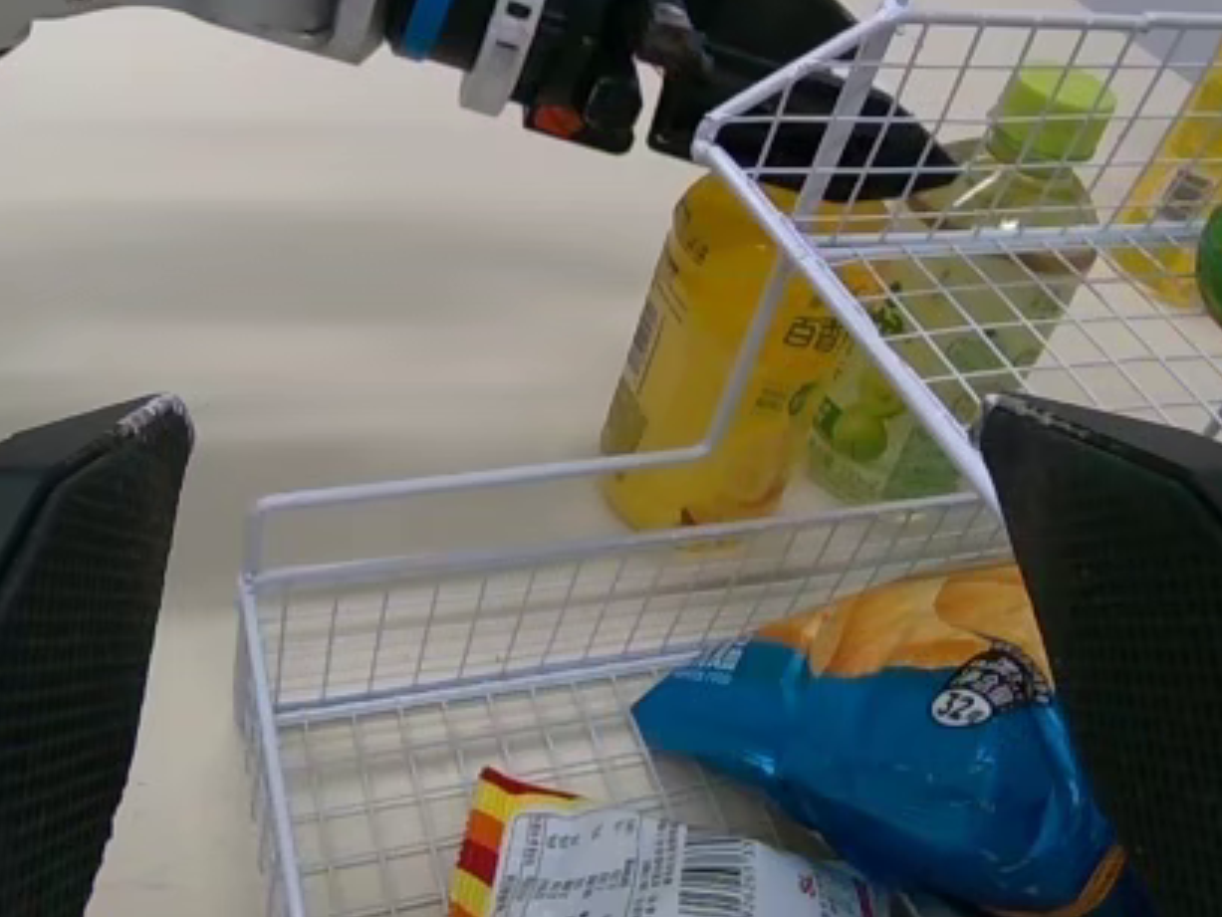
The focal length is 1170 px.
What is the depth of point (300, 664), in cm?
31.7
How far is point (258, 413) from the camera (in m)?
0.387
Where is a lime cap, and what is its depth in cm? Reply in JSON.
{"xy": [1050, 112], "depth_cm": 32.1}
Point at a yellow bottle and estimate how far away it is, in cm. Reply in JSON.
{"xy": [718, 258], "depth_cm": 30.7}
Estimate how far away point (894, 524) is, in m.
0.382
